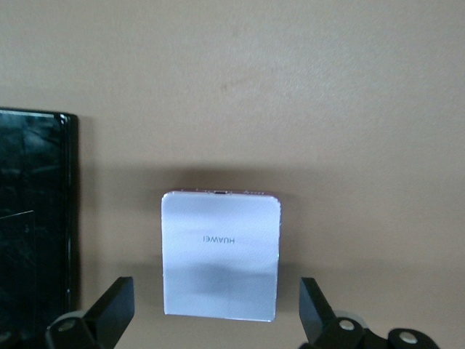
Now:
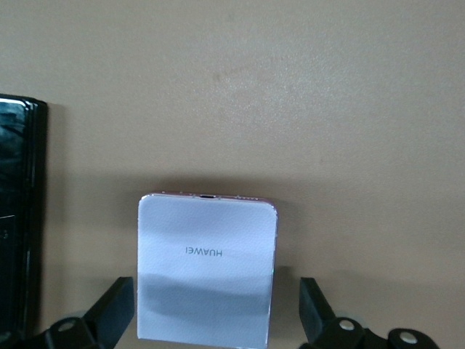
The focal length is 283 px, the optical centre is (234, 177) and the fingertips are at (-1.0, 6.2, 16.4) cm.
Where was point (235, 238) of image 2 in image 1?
[245, 228]
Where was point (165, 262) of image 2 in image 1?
[186, 250]
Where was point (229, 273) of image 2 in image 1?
[241, 257]
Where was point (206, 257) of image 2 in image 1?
[221, 244]
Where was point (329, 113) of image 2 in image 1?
[324, 115]
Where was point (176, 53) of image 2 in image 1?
[187, 67]
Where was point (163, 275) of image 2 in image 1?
[184, 260]
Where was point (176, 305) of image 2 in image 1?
[197, 285]
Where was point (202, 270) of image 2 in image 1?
[218, 255]
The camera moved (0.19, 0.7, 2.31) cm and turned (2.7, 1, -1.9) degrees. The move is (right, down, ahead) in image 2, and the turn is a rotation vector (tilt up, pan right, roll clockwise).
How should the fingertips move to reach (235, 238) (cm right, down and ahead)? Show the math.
Same point in image 1: (245, 228)
Lens distortion: small
Corrected for the turn = (245, 228) rotated by (-2.7, -1, 1.9) degrees = (238, 242)
Shift in y = 242 - 238 = 4 px, too small to triangulate
Depth ≈ 14.8 cm
Right of the camera = (x - centre x) · depth / focal length = (235 - 234) · 14.8 / 283 = 0.1 cm
Down from the camera = (y - centre y) · depth / focal length = (238 - 177) · 14.8 / 283 = 3.2 cm
Offset = (right, down, depth) - fingertips = (0.1, 3.2, 14.8) - (-1.0, 6.2, 16.4) = (1.1, -3.0, -1.6) cm
If I closed now, would that point be between the fingertips? no
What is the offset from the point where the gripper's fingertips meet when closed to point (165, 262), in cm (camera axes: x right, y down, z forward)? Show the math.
Same point in image 1: (186, 250)
Lens distortion: small
Corrected for the turn = (186, 250) rotated by (-2.7, -1, 1.9) degrees = (178, 263)
Shift in x = 178 - 165 = 13 px
Pixels from centre = 178 - 234 = -56 px
Depth = (focal length · move right - pixels from centre · move ahead) / shift = (283 · 0.19 - (-56) · 2.31) / 13 = (53.77 - (-129.36)) / 13 = 183.13 / 13 = 14.1 cm
Right of the camera = (x - centre x) · depth / focal length = (165 - 234) · 14.1 / 283 = -3.4 cm
Down from the camera = (y - centre y) · depth / focal length = (262 - 177) · 14.1 / 283 = 4.2 cm
Offset = (right, down, depth) - fingertips = (-3.4, 4.2, 14.1) - (-1.0, 6.2, 16.4) = (-2.4, -2.0, -2.3) cm
If I closed now, would that point be between the fingertips? no
